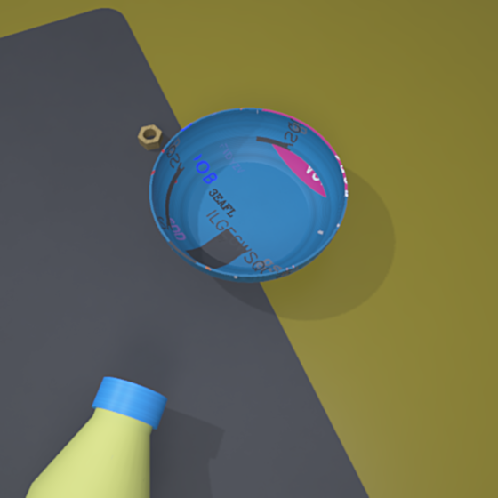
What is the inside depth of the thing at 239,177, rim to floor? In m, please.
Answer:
0.027
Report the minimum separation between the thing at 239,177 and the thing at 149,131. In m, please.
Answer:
0.029
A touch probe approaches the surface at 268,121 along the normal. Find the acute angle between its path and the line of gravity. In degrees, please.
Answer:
79
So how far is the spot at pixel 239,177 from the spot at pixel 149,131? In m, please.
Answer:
0.066
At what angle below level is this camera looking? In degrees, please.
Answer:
64
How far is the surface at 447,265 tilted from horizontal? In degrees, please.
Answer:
0
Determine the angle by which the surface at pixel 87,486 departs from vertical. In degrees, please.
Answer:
68
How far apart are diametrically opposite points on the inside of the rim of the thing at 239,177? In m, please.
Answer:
0.100
